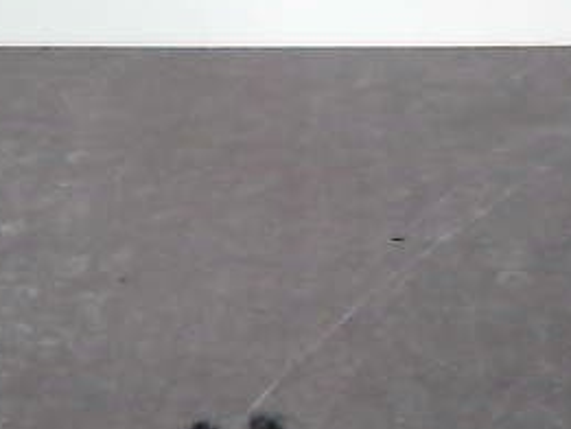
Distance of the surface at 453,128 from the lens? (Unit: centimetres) Close to 60.0 cm.
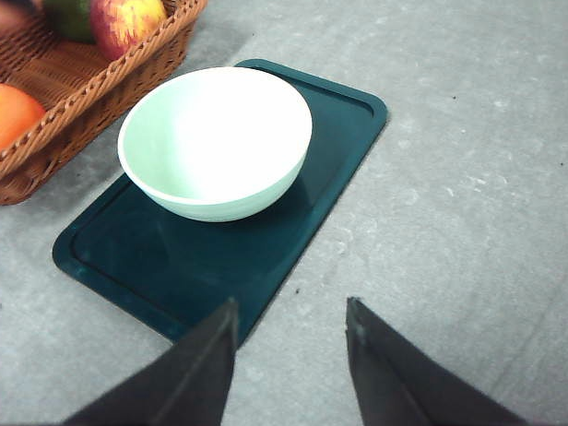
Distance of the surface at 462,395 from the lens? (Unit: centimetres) Close to 7.4 cm.
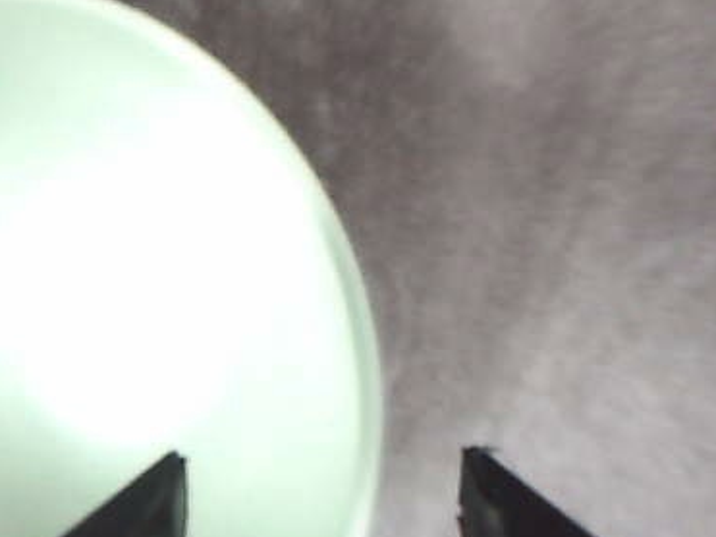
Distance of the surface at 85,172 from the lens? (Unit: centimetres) Close to 19.7 cm.
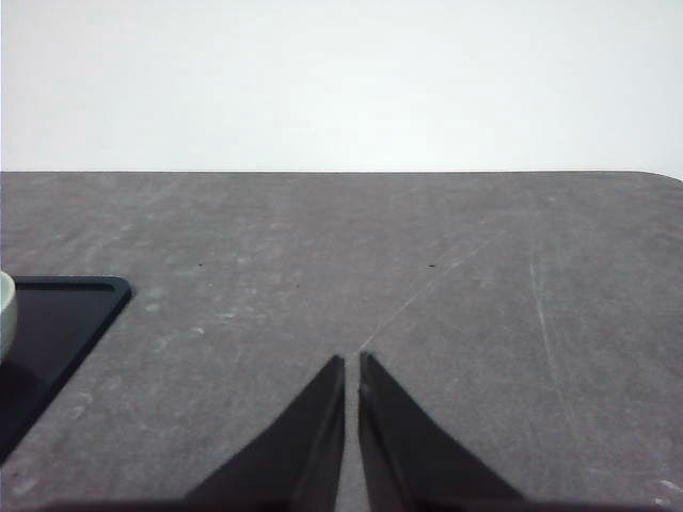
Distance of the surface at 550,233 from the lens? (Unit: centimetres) Close to 53.8 cm.
